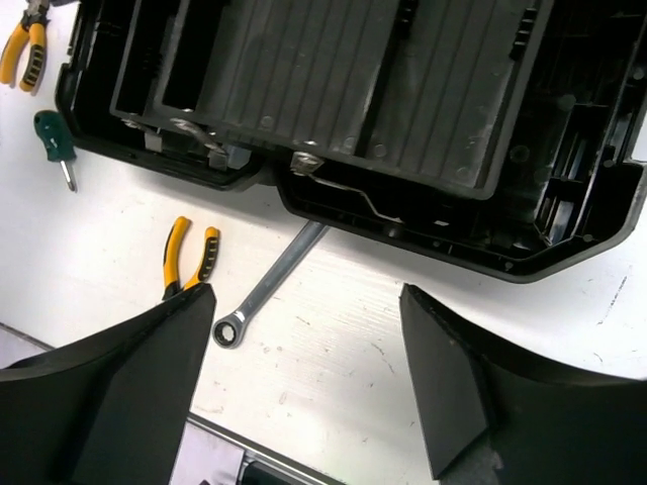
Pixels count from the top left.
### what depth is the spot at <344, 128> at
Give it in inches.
7.3 inches

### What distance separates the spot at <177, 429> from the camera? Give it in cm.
11.4 centimeters

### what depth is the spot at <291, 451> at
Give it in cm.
40.9 centimeters

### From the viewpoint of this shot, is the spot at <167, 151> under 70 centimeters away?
yes

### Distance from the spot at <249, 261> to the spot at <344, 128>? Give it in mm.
261 millimeters

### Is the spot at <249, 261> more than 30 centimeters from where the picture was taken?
yes

